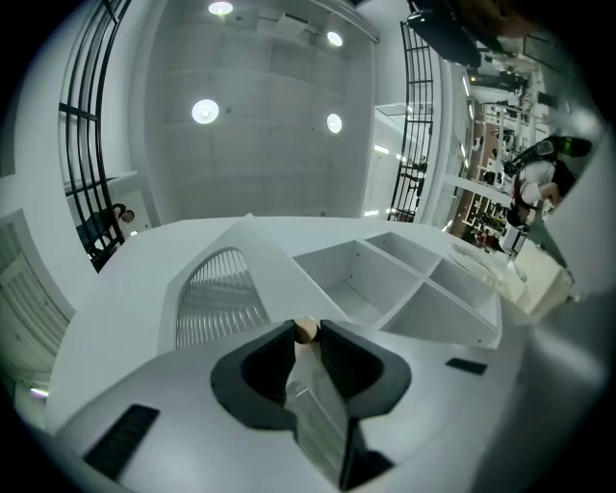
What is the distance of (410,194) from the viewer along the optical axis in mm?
4153

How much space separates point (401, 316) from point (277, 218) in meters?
1.514

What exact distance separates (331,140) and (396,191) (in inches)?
109.85

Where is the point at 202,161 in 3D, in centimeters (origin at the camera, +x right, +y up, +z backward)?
(-272.9, 230.5, -299.5)

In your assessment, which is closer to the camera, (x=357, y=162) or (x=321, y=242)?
(x=321, y=242)

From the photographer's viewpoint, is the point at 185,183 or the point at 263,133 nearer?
the point at 185,183

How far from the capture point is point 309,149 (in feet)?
13.736

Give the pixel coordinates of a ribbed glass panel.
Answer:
[219,294]

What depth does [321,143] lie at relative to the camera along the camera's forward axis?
4228mm

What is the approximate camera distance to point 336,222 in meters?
1.610

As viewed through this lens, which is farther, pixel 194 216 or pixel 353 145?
pixel 353 145

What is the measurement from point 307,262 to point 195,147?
4.464 m

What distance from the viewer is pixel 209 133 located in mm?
2718

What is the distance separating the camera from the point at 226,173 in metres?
3.482

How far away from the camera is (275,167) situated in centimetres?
403.0

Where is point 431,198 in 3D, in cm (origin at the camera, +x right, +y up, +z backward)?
(336.8, 135.3, -309.6)

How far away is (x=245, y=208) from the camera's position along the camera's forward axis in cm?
420.2

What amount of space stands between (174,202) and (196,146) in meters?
1.574

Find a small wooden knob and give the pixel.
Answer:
(305, 330)
